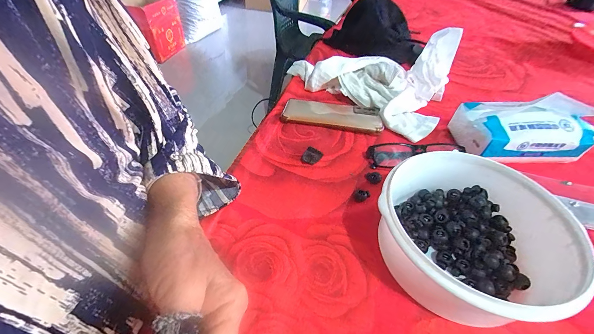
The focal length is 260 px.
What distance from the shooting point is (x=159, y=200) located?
9.15 inches

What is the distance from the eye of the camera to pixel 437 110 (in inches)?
18.59

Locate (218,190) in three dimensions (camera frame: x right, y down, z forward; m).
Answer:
(-0.100, 0.030, 0.336)

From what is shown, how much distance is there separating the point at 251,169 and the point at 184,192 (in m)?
0.131

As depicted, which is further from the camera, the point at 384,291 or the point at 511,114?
the point at 511,114

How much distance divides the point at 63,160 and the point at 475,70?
28.18 inches

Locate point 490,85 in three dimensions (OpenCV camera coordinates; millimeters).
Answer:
(401, -168, 546)

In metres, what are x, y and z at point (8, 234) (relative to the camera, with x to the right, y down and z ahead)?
(-0.148, 0.034, 0.135)

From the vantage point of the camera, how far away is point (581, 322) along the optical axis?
0.236 metres

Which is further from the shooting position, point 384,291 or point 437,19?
point 437,19

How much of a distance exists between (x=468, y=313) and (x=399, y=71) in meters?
0.377

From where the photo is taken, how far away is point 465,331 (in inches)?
9.09

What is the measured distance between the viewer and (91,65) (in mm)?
182

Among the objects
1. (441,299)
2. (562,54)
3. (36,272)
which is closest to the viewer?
(36,272)

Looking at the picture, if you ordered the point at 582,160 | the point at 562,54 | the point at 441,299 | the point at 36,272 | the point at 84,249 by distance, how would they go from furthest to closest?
the point at 562,54
the point at 582,160
the point at 441,299
the point at 84,249
the point at 36,272

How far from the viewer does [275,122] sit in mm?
434

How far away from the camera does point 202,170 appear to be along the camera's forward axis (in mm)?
275

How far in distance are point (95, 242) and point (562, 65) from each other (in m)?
0.904

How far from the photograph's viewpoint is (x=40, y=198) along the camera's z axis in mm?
147

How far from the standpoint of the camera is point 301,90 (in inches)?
20.59

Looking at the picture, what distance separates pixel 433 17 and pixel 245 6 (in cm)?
188.9

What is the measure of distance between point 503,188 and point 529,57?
553 millimetres

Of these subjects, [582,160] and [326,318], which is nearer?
[326,318]
